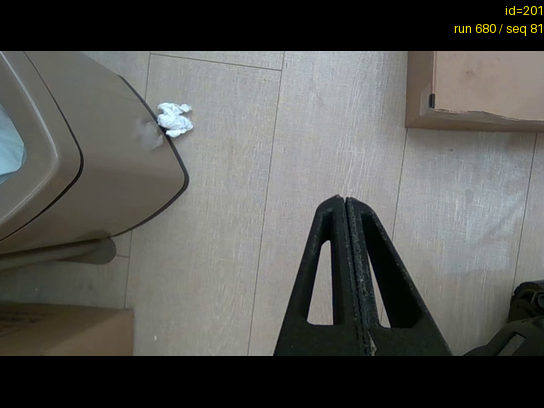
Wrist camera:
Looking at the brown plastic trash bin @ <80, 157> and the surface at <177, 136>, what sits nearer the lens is the brown plastic trash bin @ <80, 157>.
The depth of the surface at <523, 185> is 0.582 m.
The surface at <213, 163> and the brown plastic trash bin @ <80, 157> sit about 0.311 m from each other.
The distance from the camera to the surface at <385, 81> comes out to 0.606 m.
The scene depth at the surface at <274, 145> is 0.622 m.
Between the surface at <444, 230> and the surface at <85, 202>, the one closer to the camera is the surface at <85, 202>.
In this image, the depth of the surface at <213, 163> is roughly 0.631 m.
